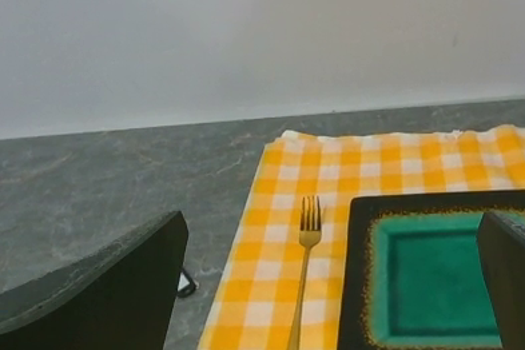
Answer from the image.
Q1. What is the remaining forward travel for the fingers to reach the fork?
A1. 25.4cm.

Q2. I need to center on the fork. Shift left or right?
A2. Left.

